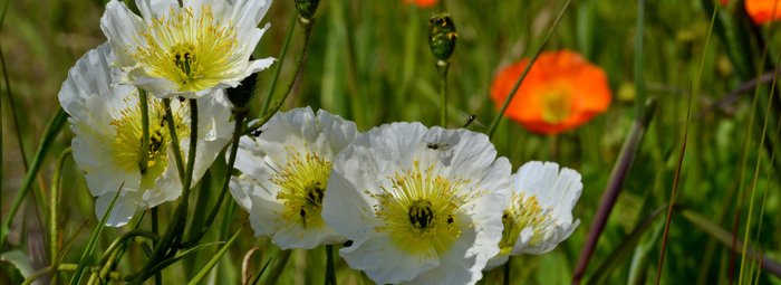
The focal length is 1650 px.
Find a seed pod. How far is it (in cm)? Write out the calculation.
Position in the image: (442, 36)
Edges: (441, 13), (443, 60)
Span in pixels = sqrt((443 - 441)^2 + (60 - 13)^2) = 47 px
Real span ≈ 1.6 cm
Depth = focal length * real span / span in pixels = 1650 * 1.6 / 47 = 56.2 cm
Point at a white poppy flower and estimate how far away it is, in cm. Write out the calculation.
Position in the image: (123, 138)
Edges: (60, 93), (196, 178)
Span in pixels = sqrt((196 - 60)^2 + (178 - 93)^2) = 160 px
Real span ≈ 5.2 cm
Depth = focal length * real span / span in pixels = 1650 * 5.2 / 160 = 53.6 cm
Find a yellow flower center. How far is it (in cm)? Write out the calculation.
Position in the image: (190, 49)
Edges: (129, 50), (242, 53)
Span in pixels = sqrt((242 - 129)^2 + (53 - 50)^2) = 113 px
Real span ≈ 3.6 cm
Depth = focal length * real span / span in pixels = 1650 * 3.6 / 113 = 52.6 cm
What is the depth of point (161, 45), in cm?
52.3
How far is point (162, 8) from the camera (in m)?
0.524
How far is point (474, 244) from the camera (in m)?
0.505
